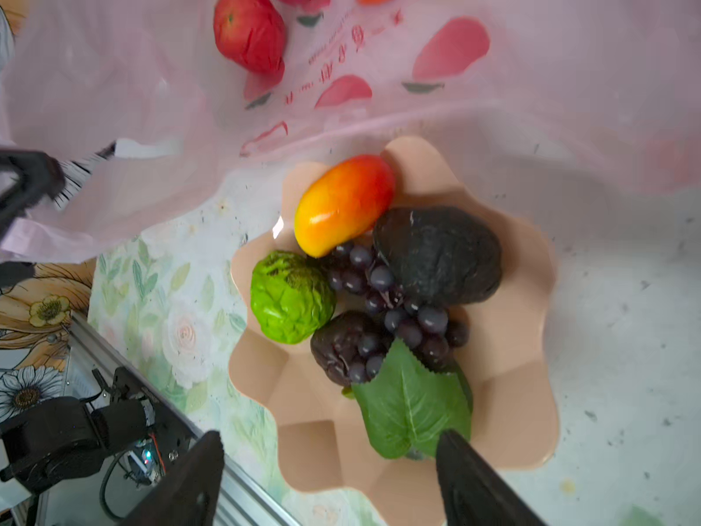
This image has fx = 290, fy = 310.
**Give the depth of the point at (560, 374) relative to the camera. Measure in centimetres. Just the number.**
21.0

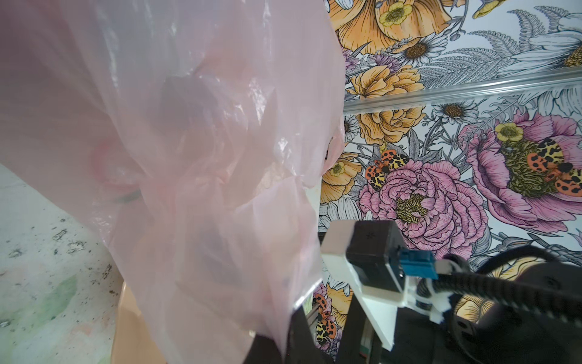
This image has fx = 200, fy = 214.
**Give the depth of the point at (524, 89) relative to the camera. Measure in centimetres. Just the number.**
61.4

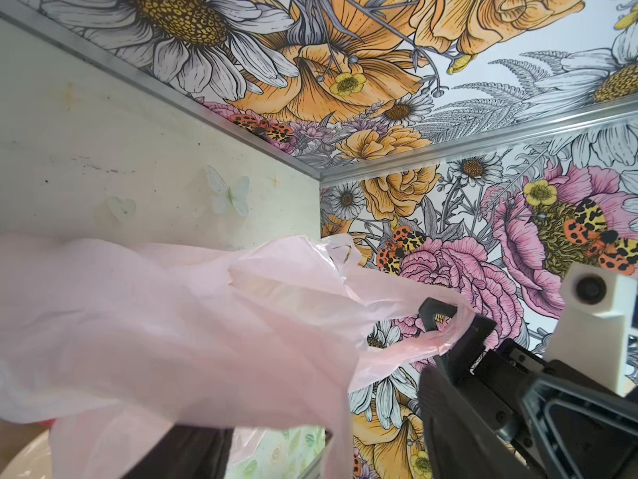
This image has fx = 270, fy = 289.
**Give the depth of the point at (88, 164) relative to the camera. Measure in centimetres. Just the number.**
35.4

